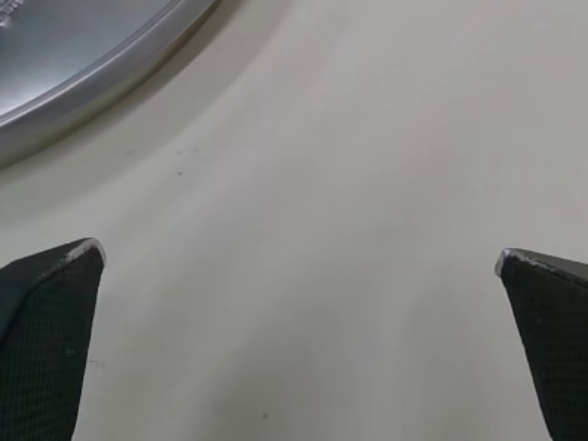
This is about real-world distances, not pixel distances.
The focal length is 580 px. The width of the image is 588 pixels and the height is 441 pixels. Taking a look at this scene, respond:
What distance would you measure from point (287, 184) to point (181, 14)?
0.171ft

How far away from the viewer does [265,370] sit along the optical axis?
0.132 metres

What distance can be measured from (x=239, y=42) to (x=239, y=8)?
13mm

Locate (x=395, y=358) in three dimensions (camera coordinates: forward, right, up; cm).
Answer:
(13.2, 2.3, -3.1)

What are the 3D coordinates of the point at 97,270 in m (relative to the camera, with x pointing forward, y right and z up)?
(0.099, -0.034, -0.009)

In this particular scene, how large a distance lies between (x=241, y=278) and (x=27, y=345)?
0.078 m

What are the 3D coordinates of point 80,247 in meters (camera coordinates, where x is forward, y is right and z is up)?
(0.092, -0.035, -0.004)

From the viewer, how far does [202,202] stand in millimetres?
151

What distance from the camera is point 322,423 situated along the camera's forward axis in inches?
5.01

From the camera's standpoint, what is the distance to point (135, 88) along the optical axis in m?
0.163

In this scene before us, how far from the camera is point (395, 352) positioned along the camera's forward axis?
133 millimetres

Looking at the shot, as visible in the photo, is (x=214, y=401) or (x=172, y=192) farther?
(x=172, y=192)

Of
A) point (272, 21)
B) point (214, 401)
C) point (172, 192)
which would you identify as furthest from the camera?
point (272, 21)

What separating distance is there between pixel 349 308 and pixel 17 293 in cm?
8.5

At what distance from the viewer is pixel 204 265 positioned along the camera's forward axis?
0.144 metres

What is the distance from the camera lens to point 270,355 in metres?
0.134

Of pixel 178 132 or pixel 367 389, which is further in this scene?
pixel 178 132

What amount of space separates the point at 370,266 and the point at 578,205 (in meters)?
0.058

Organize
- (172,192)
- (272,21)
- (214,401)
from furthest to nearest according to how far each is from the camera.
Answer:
(272,21) > (172,192) > (214,401)

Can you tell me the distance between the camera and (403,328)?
0.135 meters

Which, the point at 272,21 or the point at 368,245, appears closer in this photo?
the point at 368,245

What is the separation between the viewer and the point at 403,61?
17.2cm

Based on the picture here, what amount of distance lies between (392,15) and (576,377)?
0.421 feet
